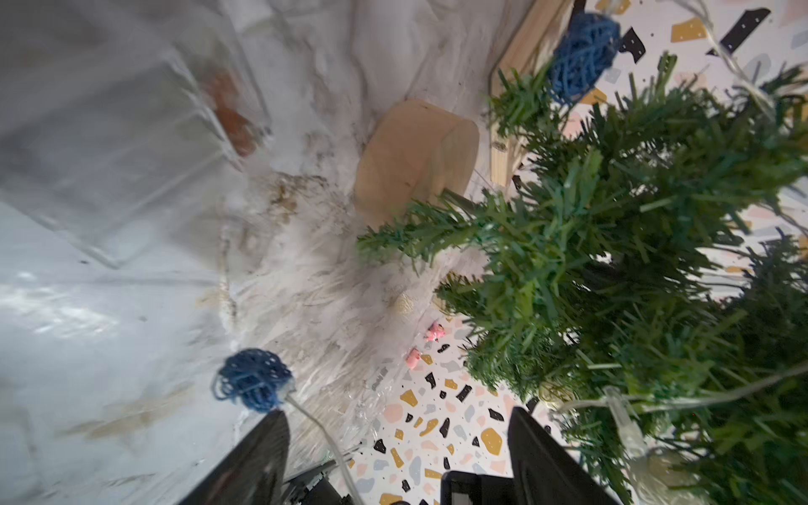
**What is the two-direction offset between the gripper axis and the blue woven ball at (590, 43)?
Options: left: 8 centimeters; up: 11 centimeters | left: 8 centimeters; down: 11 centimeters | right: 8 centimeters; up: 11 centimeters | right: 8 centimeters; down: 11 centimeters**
right: 8 centimeters; up: 11 centimeters

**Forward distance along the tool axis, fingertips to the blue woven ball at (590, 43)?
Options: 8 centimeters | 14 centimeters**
8 centimeters

